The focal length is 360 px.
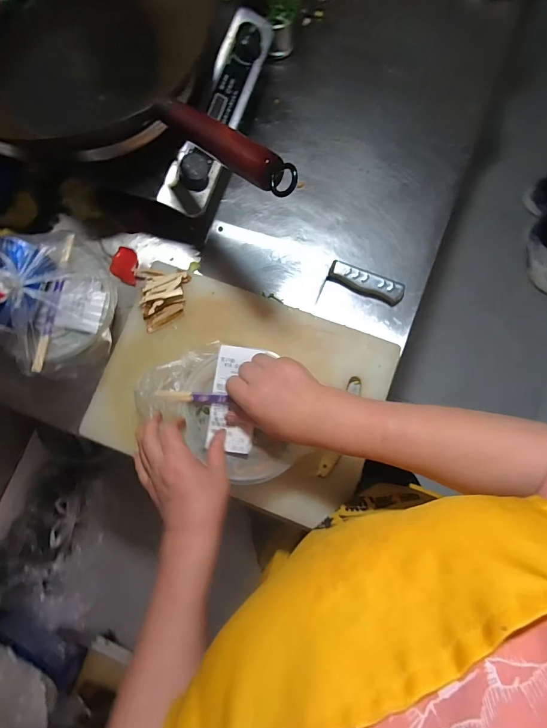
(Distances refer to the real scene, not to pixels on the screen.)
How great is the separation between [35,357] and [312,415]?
0.371 metres

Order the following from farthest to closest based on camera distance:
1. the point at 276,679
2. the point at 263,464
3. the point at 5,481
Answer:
the point at 5,481 → the point at 263,464 → the point at 276,679

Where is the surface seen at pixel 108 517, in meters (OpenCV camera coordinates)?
(-0.564, 0.526, 1.239)

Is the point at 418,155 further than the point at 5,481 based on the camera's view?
No

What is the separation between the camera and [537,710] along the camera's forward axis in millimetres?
144

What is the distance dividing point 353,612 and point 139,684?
23.2cm

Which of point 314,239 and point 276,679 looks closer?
point 276,679

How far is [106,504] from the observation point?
48.67 inches

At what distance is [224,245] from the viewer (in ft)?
1.847

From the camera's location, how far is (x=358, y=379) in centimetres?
52.1

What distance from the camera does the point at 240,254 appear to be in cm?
55.9

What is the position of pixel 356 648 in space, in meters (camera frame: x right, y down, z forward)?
(0.042, 0.144, 0.184)

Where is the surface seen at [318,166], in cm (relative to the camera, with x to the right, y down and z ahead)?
(7.3, -32.3, 59.4)

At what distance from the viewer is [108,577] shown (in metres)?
1.228

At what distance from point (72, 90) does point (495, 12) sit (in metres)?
0.739

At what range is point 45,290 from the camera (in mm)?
485

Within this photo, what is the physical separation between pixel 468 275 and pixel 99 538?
1738 mm

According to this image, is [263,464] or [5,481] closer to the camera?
[263,464]

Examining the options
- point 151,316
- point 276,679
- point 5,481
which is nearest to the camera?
point 276,679

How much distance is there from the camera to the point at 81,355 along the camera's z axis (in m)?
0.493

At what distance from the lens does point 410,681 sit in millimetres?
165

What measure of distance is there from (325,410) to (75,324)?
35.0cm

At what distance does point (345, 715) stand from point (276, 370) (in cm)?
27.1
